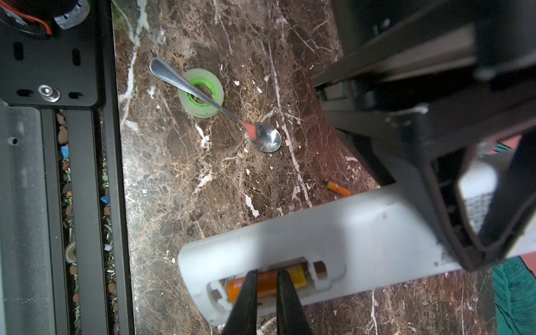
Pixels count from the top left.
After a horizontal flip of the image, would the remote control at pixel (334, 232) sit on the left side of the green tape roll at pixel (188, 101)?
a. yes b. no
a
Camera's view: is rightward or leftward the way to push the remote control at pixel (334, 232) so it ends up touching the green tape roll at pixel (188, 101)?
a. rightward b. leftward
b
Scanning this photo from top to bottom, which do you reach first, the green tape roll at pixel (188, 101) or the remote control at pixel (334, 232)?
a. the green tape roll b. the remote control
a
